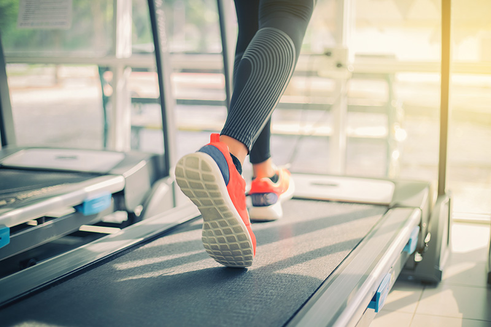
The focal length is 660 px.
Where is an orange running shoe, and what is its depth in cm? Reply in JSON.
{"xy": [218, 202], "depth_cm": 118.0}
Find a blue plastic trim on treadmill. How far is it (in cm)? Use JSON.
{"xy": [380, 294], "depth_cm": 132.5}
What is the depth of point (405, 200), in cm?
188.3
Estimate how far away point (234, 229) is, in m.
1.208
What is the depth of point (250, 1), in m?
1.498
